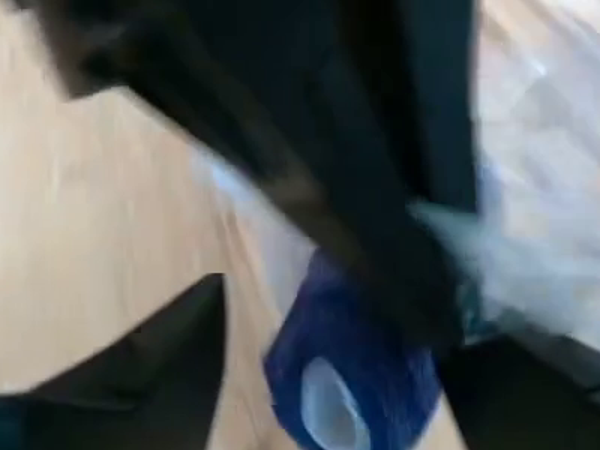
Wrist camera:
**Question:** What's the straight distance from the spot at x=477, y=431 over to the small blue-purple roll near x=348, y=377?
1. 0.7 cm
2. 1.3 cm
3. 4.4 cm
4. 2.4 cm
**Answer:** 4. 2.4 cm

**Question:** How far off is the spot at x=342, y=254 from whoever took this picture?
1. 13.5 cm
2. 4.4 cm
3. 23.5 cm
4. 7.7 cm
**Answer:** 4. 7.7 cm

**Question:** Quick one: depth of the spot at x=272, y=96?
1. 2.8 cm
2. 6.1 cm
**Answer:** 2. 6.1 cm

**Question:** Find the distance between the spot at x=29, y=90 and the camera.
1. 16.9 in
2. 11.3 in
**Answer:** 2. 11.3 in

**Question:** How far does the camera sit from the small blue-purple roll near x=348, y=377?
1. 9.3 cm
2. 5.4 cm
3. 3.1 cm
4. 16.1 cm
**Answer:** 1. 9.3 cm

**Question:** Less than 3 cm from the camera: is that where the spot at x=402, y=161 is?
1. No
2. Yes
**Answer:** 1. No

